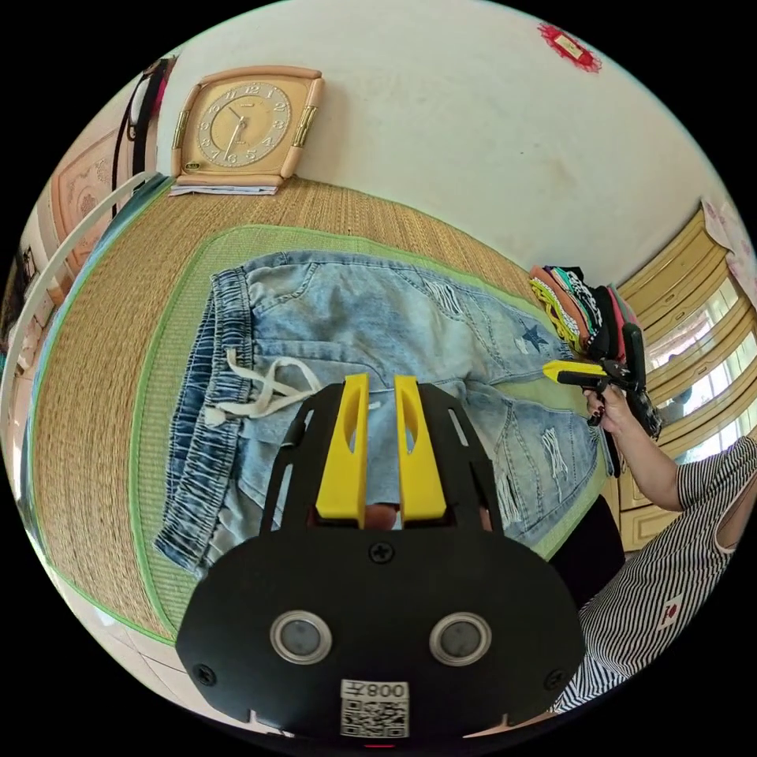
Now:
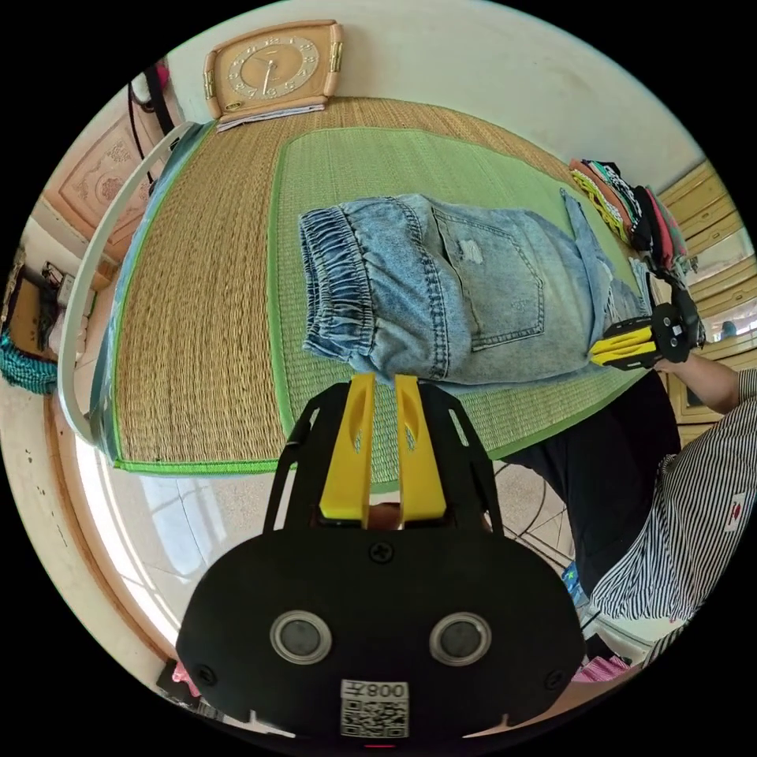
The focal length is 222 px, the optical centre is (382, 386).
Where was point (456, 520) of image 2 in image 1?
on the gripper
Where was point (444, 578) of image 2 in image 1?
on the gripper
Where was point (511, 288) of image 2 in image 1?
hidden
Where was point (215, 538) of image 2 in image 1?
out of view
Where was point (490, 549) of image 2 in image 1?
on the gripper
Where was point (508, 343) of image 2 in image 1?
hidden
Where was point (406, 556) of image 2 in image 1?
on the gripper
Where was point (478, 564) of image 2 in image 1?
on the gripper
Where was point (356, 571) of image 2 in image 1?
on the gripper
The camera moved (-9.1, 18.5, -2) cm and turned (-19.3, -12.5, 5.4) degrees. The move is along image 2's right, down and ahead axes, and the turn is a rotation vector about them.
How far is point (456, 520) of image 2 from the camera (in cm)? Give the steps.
Same point in image 1: it moves with the camera, so can't triangulate
Estimated depth ≈ 5.8 cm
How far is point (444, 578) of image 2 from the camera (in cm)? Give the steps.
Same point in image 1: it moves with the camera, so can't triangulate
Estimated depth ≈ 4.1 cm
